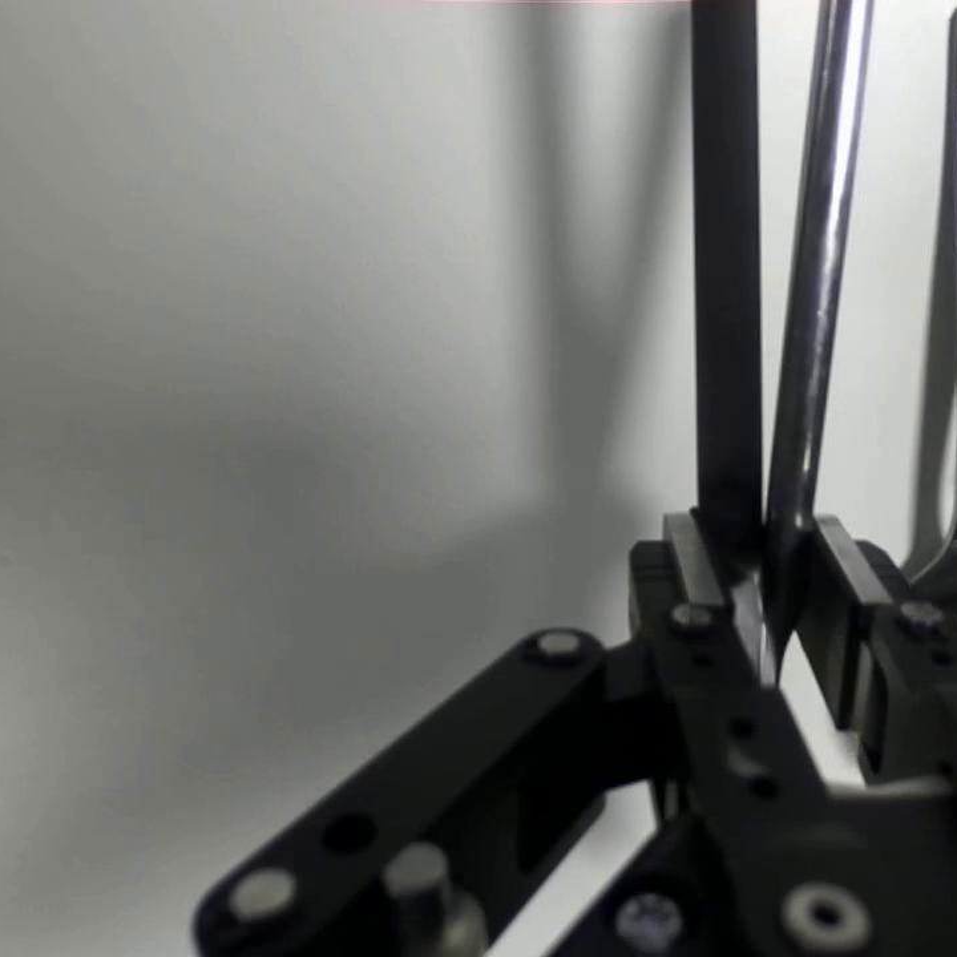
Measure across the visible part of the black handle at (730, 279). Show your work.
Actual size ≈ 1.1 cm
Opposite edges: (695, 280), (760, 279)
Size in the image = √((760 − 695)² + (280 − 279)²) = 65 px
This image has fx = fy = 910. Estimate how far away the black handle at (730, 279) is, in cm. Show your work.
Depth = focal length × actual size / size in the image = 910 × 1.1 / 65 = 15.4 cm
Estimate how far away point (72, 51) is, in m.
0.175
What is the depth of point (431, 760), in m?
0.099
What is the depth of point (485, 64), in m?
0.180
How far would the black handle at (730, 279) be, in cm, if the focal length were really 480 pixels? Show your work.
Depth = focal length × actual size / size in the image = 480 × 1.1 / 65 = 8.1 cm
